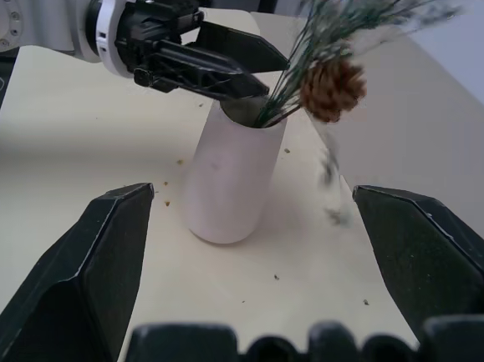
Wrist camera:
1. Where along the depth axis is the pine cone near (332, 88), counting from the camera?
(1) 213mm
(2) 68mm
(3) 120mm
1
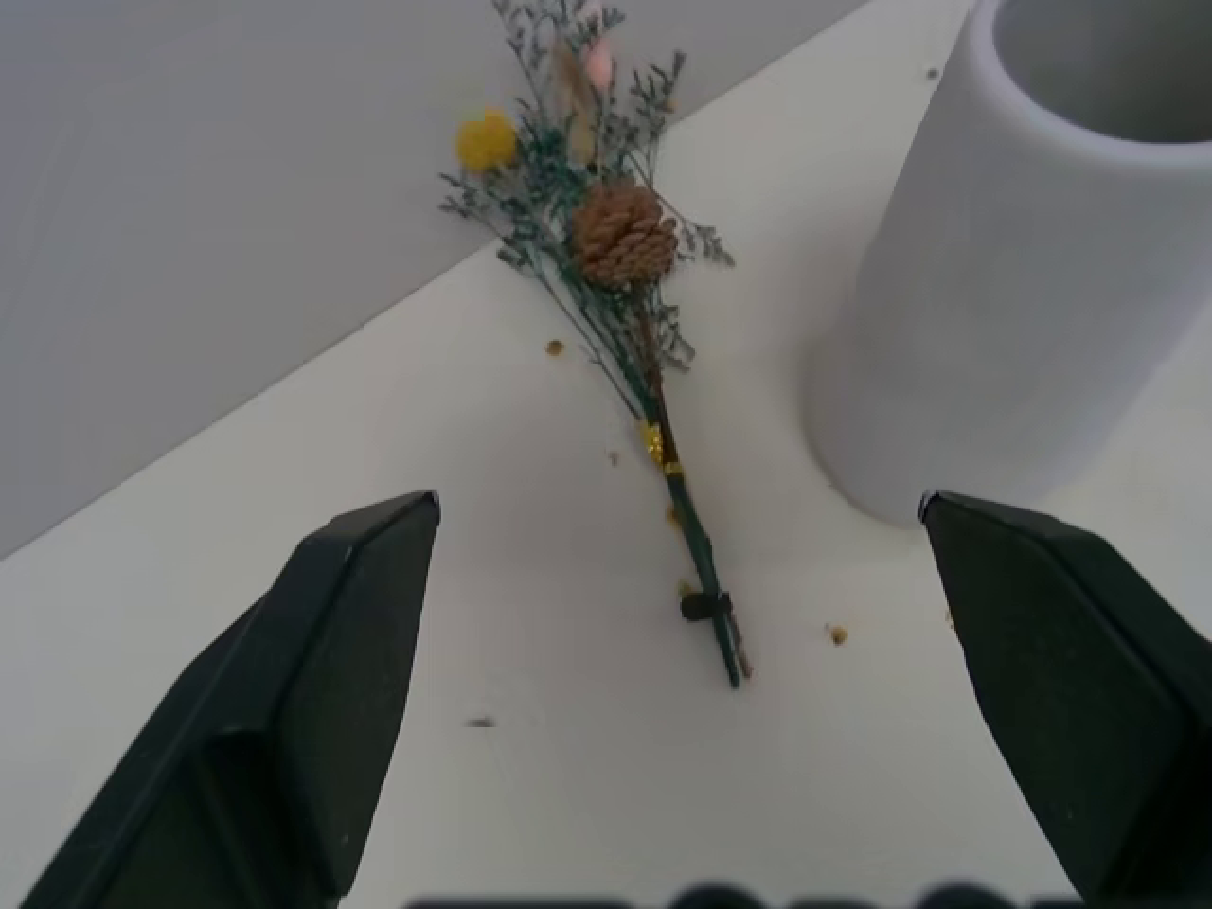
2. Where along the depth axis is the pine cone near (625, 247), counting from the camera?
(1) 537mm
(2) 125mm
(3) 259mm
3
